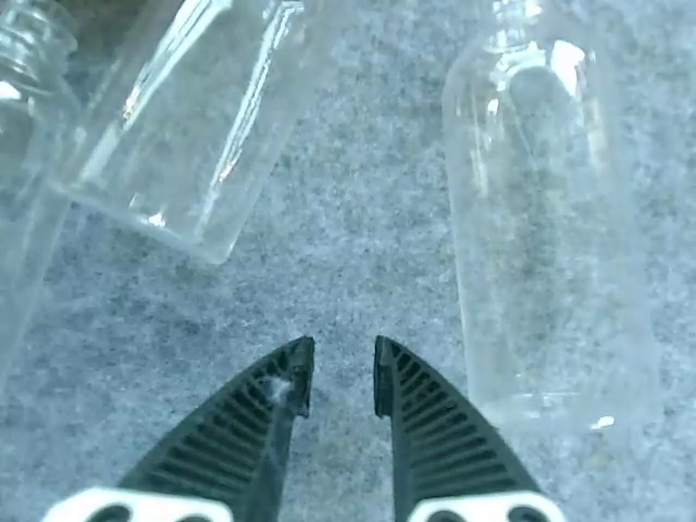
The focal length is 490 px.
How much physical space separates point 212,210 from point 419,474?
8.8cm

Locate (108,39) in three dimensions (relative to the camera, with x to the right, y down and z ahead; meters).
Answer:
(-0.071, -0.063, 0.138)

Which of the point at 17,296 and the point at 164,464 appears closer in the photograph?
the point at 164,464

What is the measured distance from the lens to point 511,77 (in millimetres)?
146

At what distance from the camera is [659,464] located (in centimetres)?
13.7

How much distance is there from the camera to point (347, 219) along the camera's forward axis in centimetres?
13.8

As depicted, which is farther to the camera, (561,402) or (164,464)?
(561,402)

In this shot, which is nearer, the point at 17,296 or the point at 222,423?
the point at 222,423

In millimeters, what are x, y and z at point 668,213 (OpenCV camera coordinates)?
(91, -14, 145)

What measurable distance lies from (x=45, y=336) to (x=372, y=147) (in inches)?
3.98

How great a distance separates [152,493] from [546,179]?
0.125 m

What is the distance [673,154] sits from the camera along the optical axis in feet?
0.483

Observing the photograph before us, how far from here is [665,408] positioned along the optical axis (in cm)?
13.9

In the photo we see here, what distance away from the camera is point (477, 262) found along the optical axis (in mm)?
139

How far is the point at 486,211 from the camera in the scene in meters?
0.141

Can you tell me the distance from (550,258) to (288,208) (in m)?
0.076

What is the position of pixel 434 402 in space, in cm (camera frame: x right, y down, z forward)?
(1.5, 2.9, 10.0)

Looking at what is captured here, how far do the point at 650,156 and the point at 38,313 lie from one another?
178 mm

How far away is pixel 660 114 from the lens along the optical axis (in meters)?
0.148

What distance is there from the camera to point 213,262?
133 millimetres

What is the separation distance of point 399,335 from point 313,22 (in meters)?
0.094
